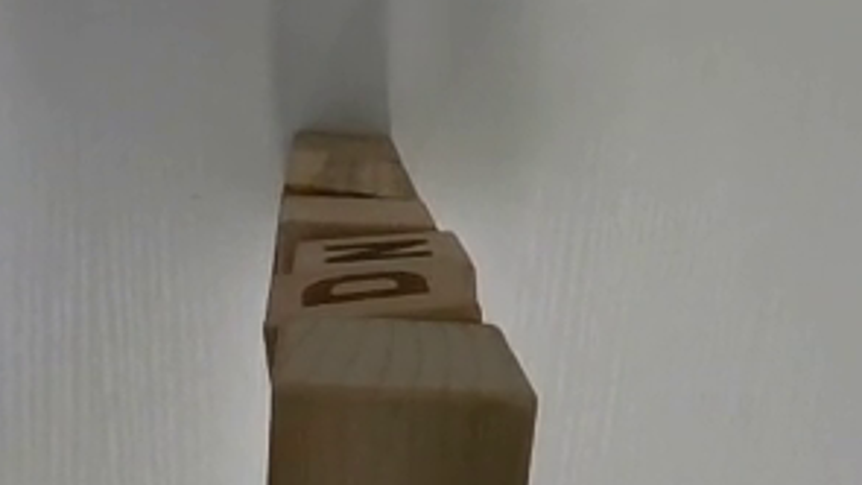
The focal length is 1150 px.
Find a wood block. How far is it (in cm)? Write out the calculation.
Position in the image: (401, 433)
Edges: (269, 466), (526, 476)
Span in pixels = √((526 − 269)² + (476 − 466)²) = 257 px
True span ≈ 3.0 cm
Depth = focal length × true span / span in pixels = 1150 × 3.0 / 257 = 13.4 cm
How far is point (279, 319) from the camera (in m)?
0.159
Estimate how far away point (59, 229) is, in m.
0.356
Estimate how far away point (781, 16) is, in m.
0.348
